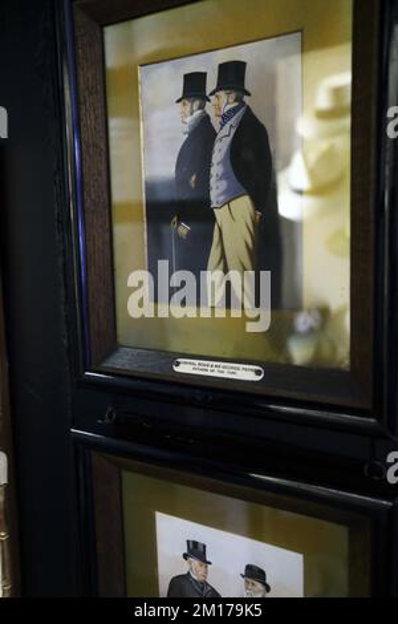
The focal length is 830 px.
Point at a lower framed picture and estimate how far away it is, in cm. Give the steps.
Position in the image: (223, 531)
Opposite edges: (82, 507), (388, 555)
Span in pixels = √((388 - 82)² + (555 - 507)²) = 310 px
True span ≈ 37.0 cm
Distance from the camera = focal length · true span / span in pixels = 830 · 37.0 / 310 = 99.1 cm
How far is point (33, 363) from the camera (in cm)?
111.9
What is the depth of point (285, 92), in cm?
88.8
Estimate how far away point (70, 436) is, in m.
1.089
